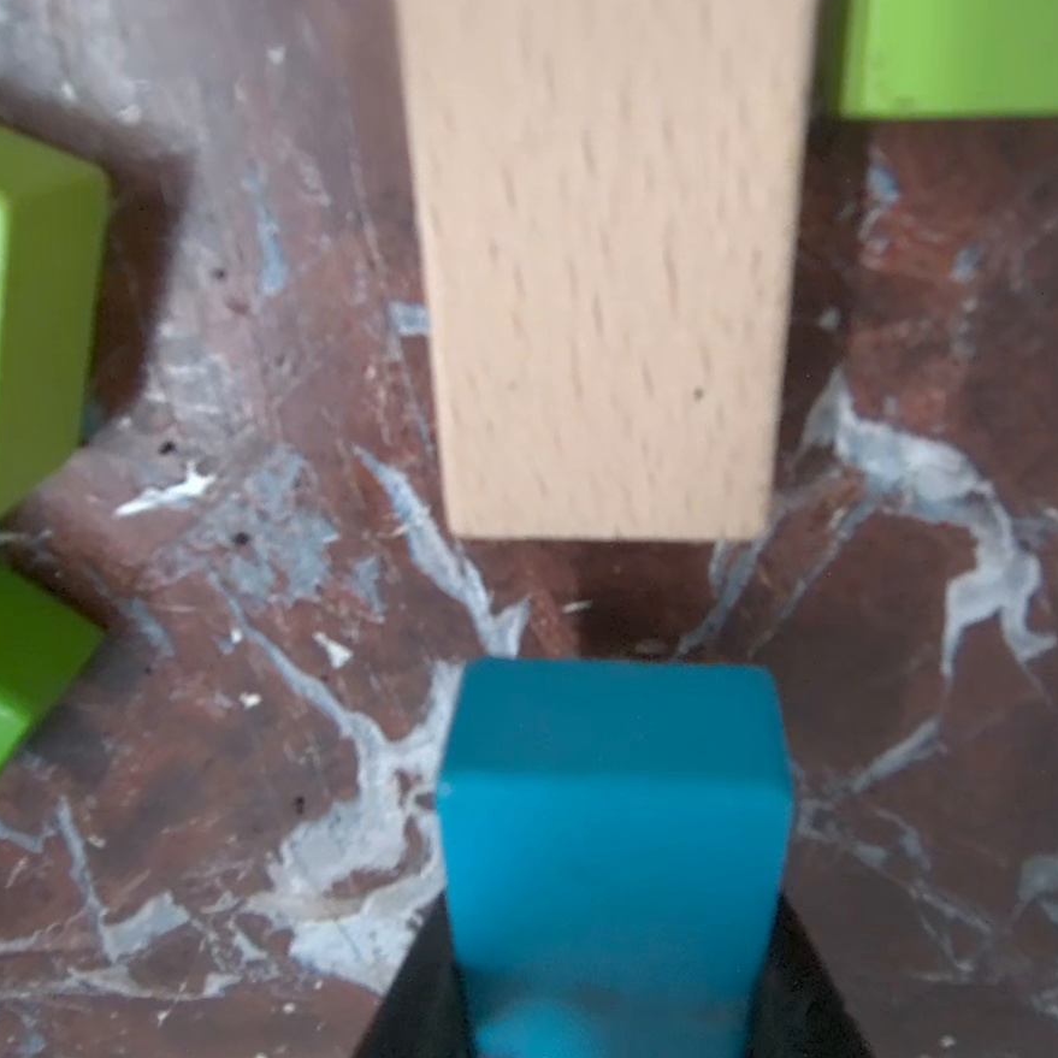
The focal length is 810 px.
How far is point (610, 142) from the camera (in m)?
0.060
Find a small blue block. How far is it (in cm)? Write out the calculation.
Position in the image: (618, 801)
Opposite edges: (447, 899), (774, 909)
Size in the image = sqrt((774 - 447)^2 + (909 - 899)^2) = 327 px
Real size: about 2.9 cm
Distance = focal length * real size / size in the image = 810 * 2.9 / 327 = 7.2 cm
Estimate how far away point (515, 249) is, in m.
0.063
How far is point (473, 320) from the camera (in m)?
0.065
